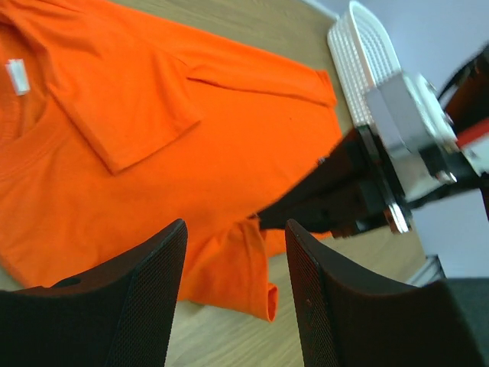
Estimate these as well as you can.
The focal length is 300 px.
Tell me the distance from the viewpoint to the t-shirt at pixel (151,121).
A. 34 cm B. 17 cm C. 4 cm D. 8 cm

A.

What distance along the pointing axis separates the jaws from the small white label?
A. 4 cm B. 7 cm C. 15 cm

C.

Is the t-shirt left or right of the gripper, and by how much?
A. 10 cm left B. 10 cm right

A.

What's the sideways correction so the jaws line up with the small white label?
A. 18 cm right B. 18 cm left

B.

